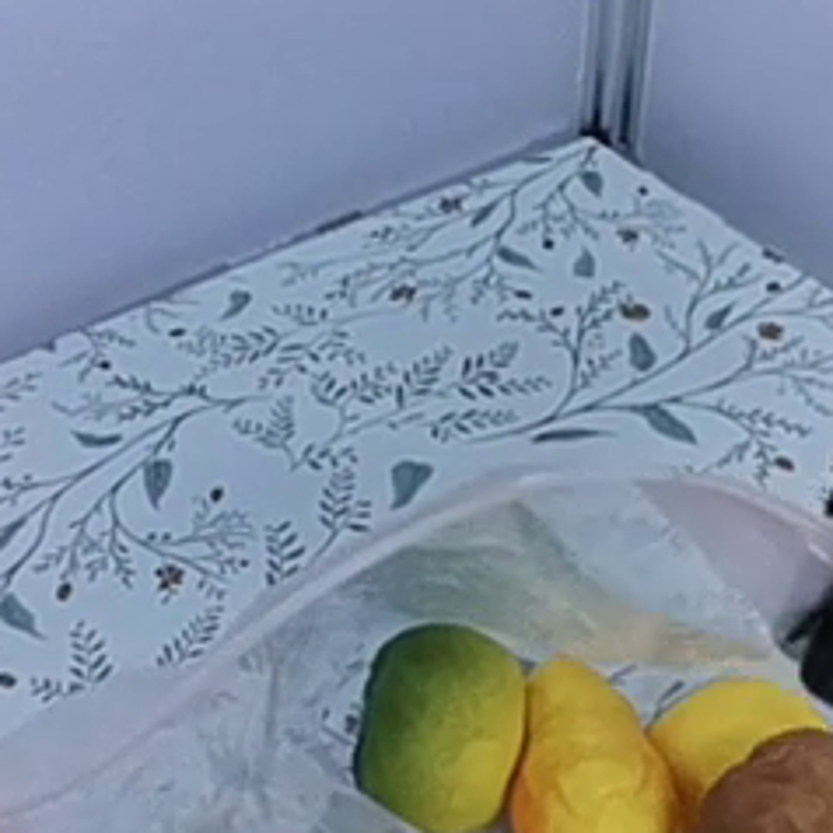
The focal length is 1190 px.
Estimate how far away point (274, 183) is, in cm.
67.4
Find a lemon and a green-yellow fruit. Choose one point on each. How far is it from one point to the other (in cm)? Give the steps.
Lemon: pixel (726, 719), depth ≈ 40.6 cm
Green-yellow fruit: pixel (439, 722), depth ≈ 38.8 cm
Offset in the image plane ≈ 9.8 cm
Depth offset = 40.6 - 38.8 = 1.8 cm
Total distance = √(offset in the image plane² + depth offset²) = √(9.8² + 1.8²) = 10.0 cm
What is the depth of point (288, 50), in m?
0.631
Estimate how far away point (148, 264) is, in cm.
64.2
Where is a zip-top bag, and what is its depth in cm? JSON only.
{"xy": [131, 803], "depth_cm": 40.7}
